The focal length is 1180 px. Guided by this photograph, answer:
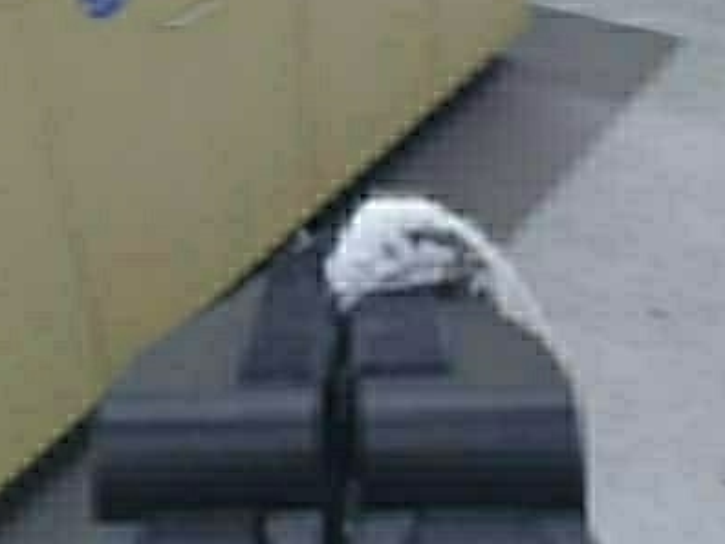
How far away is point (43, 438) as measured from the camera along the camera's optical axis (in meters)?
1.735

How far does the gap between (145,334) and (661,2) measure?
1.804m

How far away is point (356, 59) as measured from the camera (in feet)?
6.992

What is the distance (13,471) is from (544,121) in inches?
54.89

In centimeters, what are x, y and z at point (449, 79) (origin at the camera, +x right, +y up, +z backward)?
(18.4, 40.8, -248.3)

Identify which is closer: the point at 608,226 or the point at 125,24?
the point at 125,24

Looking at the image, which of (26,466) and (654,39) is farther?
(654,39)

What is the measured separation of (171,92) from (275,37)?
0.825 feet

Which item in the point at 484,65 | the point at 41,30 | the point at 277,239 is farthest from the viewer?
the point at 484,65

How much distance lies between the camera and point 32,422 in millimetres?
1704

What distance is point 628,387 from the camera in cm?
191.8

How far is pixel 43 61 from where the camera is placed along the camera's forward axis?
1.487 metres

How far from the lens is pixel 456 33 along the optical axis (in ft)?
8.013

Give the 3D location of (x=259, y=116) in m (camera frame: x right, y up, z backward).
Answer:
(-0.169, 0.255, -1.931)

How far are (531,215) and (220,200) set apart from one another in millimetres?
686

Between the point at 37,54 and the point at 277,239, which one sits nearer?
the point at 37,54

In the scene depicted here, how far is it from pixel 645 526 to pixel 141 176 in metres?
0.879

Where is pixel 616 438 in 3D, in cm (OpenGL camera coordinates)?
(39.0, -25.7, -182.9)

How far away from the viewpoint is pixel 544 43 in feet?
9.406

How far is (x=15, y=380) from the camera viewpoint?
1.642 meters

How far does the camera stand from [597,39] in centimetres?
287.6

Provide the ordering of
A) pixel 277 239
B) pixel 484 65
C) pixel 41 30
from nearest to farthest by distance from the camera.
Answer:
pixel 41 30, pixel 277 239, pixel 484 65

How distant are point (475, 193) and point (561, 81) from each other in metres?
0.502
